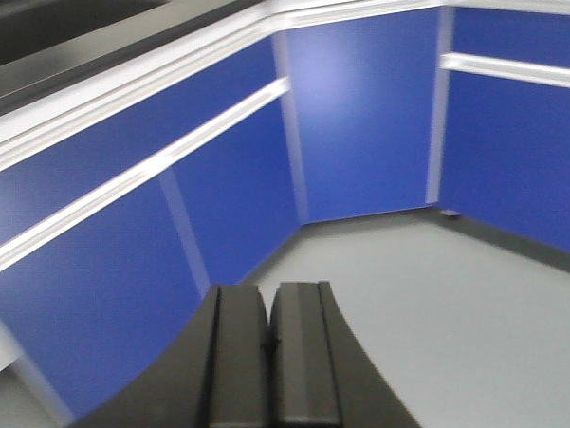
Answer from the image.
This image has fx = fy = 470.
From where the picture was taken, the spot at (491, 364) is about 41.2in away.
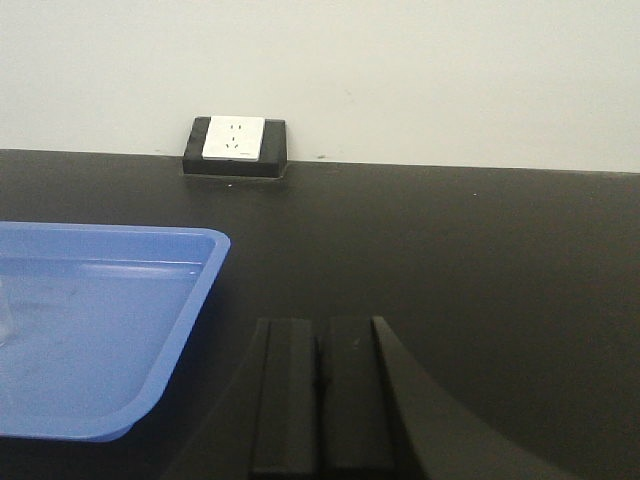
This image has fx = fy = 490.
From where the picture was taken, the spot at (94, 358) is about 14.5in away.
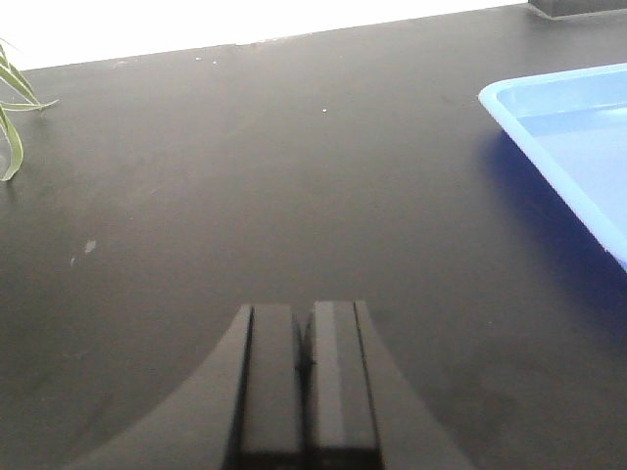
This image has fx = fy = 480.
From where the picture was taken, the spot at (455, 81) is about 21.1in away.
